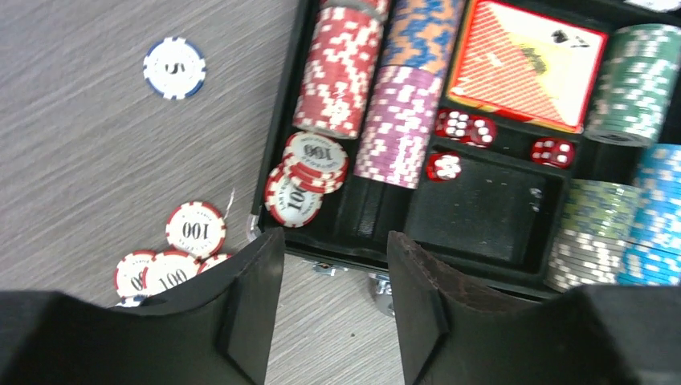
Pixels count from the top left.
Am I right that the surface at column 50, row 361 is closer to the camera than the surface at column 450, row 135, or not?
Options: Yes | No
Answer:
Yes
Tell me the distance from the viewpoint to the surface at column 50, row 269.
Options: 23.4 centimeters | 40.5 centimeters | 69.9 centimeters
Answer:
23.4 centimeters
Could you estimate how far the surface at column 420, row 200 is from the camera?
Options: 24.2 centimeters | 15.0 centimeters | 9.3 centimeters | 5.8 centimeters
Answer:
24.2 centimeters
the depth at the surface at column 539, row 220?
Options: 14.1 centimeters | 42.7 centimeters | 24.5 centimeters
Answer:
24.5 centimeters
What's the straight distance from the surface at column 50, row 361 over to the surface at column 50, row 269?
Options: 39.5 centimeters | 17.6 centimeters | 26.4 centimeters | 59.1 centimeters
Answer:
26.4 centimeters
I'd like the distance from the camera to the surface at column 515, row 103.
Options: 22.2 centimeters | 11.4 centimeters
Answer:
22.2 centimeters
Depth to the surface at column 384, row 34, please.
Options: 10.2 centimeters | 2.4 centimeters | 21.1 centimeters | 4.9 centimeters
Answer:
21.1 centimeters
